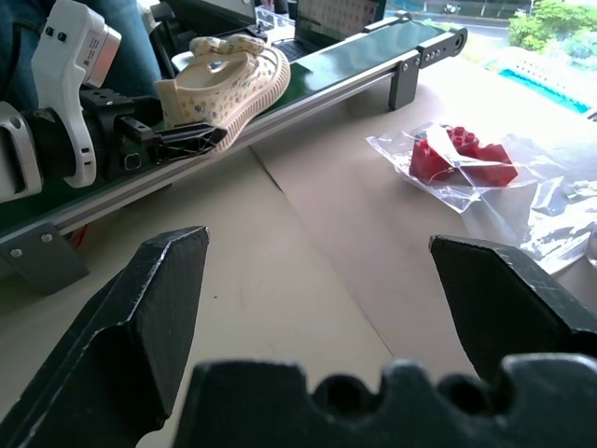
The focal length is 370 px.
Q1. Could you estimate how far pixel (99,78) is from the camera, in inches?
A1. 11 in

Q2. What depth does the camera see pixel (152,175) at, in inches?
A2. 12 in

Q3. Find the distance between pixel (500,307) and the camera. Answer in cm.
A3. 7 cm

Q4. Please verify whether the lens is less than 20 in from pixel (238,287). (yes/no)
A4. yes

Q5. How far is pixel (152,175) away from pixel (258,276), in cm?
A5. 12 cm

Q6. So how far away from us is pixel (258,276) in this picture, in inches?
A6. 12 in

